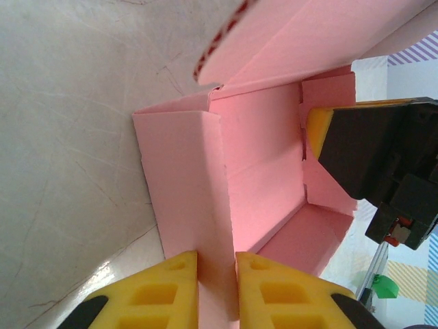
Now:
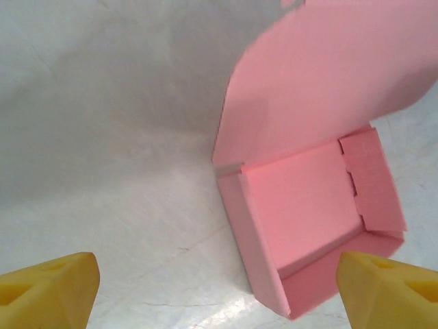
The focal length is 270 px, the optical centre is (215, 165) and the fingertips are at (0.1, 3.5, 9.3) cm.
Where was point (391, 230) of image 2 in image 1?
[339, 207]
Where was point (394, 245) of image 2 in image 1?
[345, 222]
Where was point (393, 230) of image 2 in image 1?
[341, 208]
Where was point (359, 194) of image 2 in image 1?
[308, 157]
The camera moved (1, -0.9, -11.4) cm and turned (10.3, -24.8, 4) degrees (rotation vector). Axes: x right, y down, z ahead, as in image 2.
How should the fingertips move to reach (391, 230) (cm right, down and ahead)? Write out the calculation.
In image 1: (339, 207)
Lens distortion: small
With the camera's turn undone = (339, 207) rotated by (-10.3, 24.8, -4) degrees = (553, 270)
Shift in x = 553 − 391 = 162 px
Pixels from centre = 553 − 215 = 338 px
Depth = (focal length × move right − pixels from centre × move ahead) ÷ shift = (270 × 1 − 338 × (-11.4)) ÷ 162 = (270 − (-3853.2)) ÷ 162 = 4123.2 ÷ 162 = 25.5 cm
Right of the camera ≈ 16.9 cm
Down from the camera ≈ 6.2 cm
Offset = (right, down, depth) − fingertips = (16.9, 6.2, 25.5) − (0.1, 3.5, 9.3) = (16.8, 2.7, 16.2) cm
Would closing now pinch that exact spot? no
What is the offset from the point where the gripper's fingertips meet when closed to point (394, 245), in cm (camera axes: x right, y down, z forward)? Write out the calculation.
In image 1: (345, 222)
Lens distortion: small
With the camera's turn undone = (345, 222) rotated by (-10.3, 24.8, -4) degrees = (572, 295)
Shift in x = 572 − 394 = 178 px
Pixels from centre = 572 − 215 = 357 px
Depth = (focal length × move right − pixels from centre × move ahead) ÷ shift = (270 × 1 − 357 × (-11.4)) ÷ 178 = (270 − (-4069.8)) ÷ 178 = 4339.8 ÷ 178 = 24.4 cm
Right of the camera ≈ 16.5 cm
Down from the camera ≈ 7.4 cm
Offset = (right, down, depth) − fingertips = (16.5, 7.4, 24.4) − (0.1, 3.5, 9.3) = (16.4, 3.9, 15.1) cm
Would closing now pinch that exact spot? no
